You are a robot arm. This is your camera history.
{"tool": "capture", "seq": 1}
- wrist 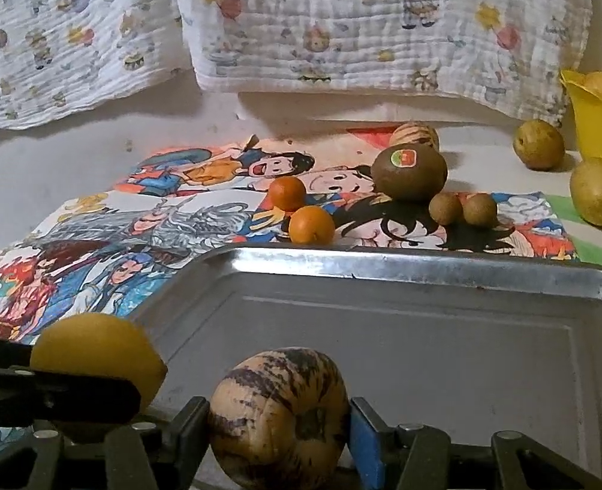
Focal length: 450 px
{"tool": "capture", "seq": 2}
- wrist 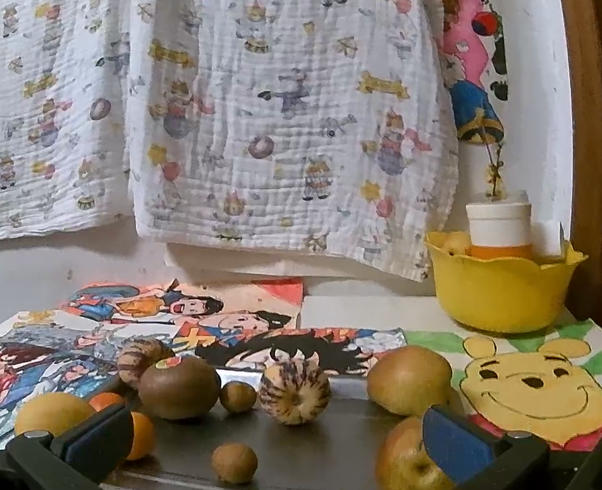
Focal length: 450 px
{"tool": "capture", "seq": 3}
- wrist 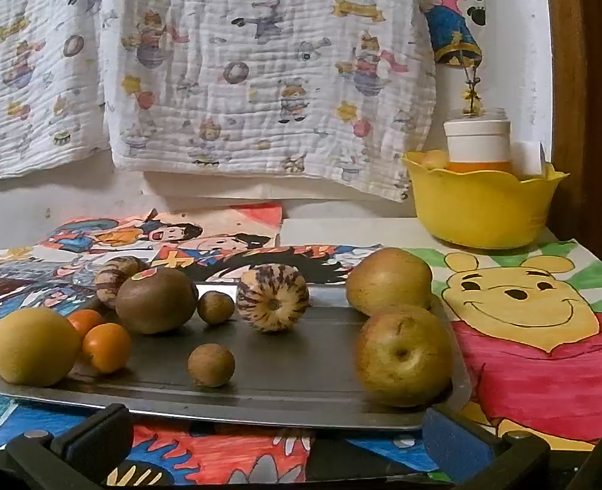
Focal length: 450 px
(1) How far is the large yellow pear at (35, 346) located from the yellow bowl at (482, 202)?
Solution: Approx. 43.6 centimeters.
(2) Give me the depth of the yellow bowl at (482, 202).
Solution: Approx. 45.9 centimeters.
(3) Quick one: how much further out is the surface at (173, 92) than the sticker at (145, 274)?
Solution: Approx. 26.9 centimeters.
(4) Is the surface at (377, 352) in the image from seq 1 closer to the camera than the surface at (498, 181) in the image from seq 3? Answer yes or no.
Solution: Yes.
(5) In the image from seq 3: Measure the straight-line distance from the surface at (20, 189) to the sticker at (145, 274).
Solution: Approx. 53.8 centimeters.
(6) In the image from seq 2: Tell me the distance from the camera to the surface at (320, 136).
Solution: Approx. 61.7 centimeters.
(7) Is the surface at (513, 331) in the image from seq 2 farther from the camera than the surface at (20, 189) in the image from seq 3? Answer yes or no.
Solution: No.
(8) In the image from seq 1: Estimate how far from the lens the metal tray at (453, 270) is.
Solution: Approx. 26.3 centimeters.
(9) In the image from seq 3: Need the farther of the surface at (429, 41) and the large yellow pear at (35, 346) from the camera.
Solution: The surface at (429, 41).
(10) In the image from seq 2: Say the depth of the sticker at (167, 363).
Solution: Approx. 32.3 centimeters.
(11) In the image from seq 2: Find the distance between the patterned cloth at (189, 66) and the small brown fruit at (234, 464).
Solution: Approx. 55.0 centimeters.
